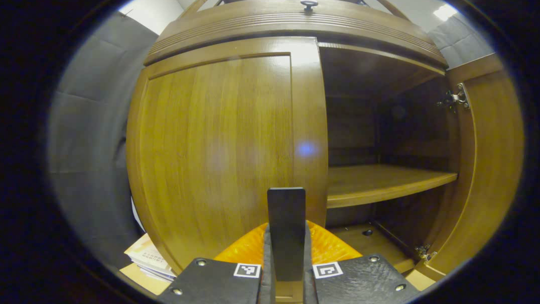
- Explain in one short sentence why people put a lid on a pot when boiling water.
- A lid traps heat, so the water boils faster.
- Tell me the distance from the camera to the flat dark bar handle at <286, 228>.
- around 0.105 m
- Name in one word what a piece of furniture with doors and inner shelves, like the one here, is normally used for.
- Storage
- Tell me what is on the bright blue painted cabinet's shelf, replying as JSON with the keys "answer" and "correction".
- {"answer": "nothing visible", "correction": "The cabinet is brown wood, not bright blue."}
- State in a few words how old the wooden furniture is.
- Can't tell from the photo.
